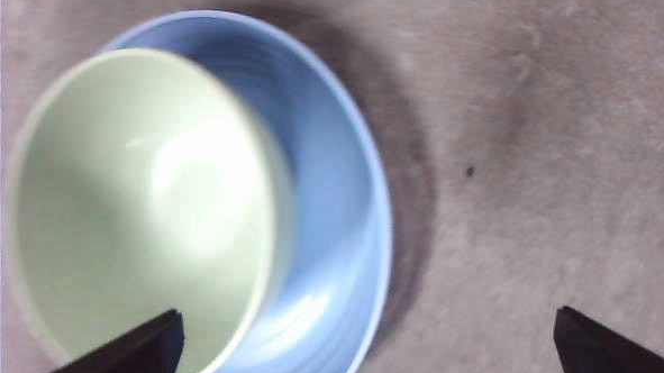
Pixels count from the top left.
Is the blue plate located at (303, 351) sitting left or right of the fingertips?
left
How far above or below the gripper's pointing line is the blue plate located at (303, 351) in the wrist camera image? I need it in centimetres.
down: 7.8 cm
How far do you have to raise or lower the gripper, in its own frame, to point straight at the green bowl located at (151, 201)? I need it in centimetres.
down: 2.2 cm
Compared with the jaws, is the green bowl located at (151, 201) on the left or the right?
left
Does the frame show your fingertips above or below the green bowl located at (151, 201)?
below
